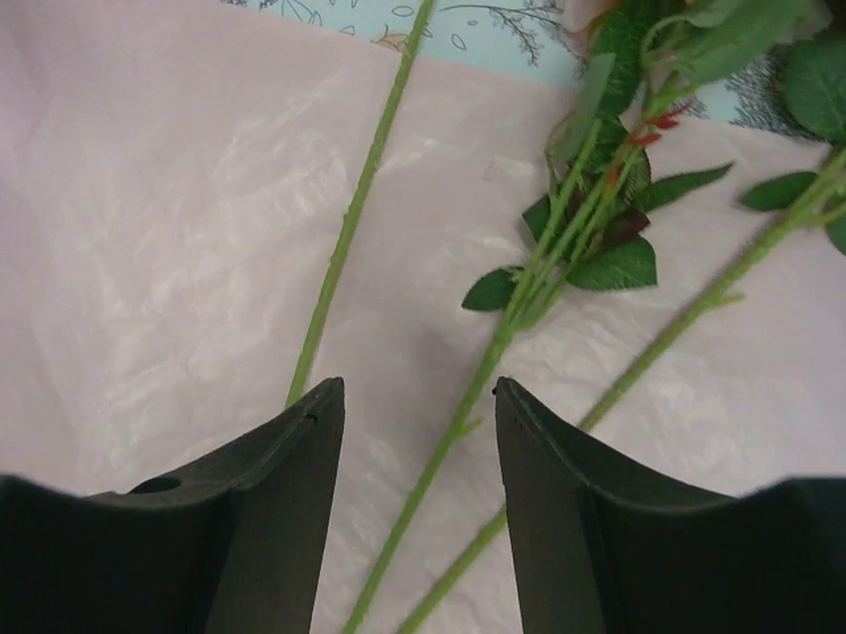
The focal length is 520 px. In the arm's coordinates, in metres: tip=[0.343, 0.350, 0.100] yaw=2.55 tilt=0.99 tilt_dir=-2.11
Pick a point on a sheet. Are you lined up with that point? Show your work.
Sheet: at (187, 139)
Where the gripper would land if it went straight down: (436, 386)
Gap right in the image: about -0.118 m
Gap up in the image: about 0.116 m
Image right, in the arm's axes = (cos(yaw), sin(yaw)) = (cos(2.55), sin(2.55)) = (-0.830, 0.558)
Image up, in the arm's axes = (-sin(yaw), cos(yaw)) = (-0.558, -0.830)
Move = gap right * image right + gap up * image up = -0.118 * (-0.830, 0.558) + 0.116 * (-0.558, -0.830) = (0.033, -0.162) m
New position = tip + move = (0.343, 0.350) + (0.033, -0.162) = (0.376, 0.188) m
Length of the move = sqrt(0.033^2 + (-0.162)^2) = 0.165 m
Lined up (within 0.02 m)? 0.165 >= 0.02, so no
